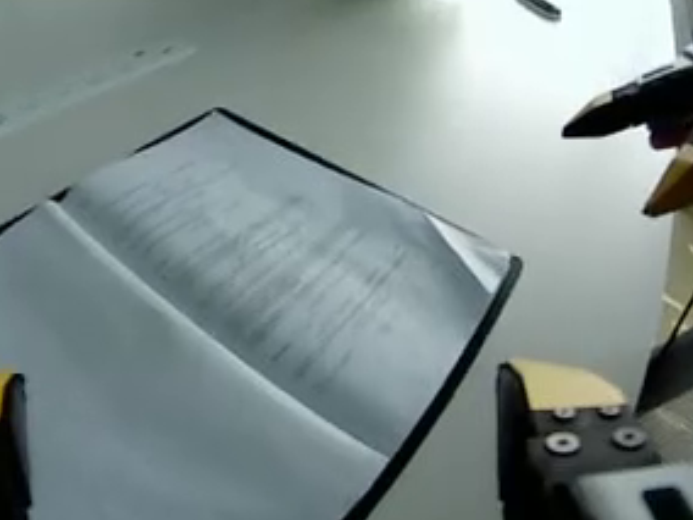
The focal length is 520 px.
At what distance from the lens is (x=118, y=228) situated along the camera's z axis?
1.091 ft

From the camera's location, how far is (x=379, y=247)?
1.193 feet

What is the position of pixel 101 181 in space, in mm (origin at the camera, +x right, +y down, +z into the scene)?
(-187, -55, 360)

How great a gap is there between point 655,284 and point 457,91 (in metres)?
0.316

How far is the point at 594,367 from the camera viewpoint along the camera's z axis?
1.061ft

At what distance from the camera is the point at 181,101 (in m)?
0.476

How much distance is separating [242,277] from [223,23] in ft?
1.501

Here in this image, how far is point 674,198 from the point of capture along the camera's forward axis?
0.768 ft

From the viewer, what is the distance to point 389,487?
0.844ft

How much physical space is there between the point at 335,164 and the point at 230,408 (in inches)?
9.51

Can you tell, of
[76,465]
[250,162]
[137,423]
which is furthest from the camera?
[250,162]

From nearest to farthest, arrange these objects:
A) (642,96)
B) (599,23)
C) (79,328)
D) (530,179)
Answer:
1. (79,328)
2. (642,96)
3. (530,179)
4. (599,23)

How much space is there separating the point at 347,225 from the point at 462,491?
20.4 cm

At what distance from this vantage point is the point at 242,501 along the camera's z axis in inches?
9.25

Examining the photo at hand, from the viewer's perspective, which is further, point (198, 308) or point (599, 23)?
point (599, 23)

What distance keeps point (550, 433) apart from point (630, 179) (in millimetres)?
490

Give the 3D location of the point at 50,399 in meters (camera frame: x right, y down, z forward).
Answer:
(-0.158, 0.087, 0.248)

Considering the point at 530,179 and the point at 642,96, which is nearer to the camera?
the point at 642,96

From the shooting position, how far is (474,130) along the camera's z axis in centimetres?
50.8

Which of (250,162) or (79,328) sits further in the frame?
(250,162)

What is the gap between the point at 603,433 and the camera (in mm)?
85

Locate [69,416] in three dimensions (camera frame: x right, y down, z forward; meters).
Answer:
(-0.144, 0.093, 0.244)

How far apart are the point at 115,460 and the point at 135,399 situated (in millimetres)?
38
